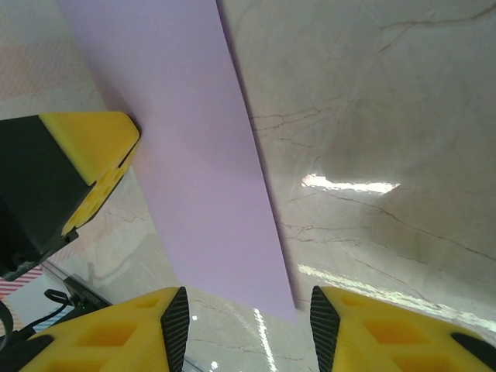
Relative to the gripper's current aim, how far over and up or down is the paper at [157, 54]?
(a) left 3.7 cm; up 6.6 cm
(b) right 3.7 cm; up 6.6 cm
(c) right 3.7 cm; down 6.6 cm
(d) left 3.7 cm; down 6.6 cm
(a)
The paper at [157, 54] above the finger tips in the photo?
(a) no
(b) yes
(b)
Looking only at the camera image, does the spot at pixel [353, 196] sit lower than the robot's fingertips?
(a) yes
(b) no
(b)
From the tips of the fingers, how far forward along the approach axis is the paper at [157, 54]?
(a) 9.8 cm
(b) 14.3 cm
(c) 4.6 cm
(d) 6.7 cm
(d)
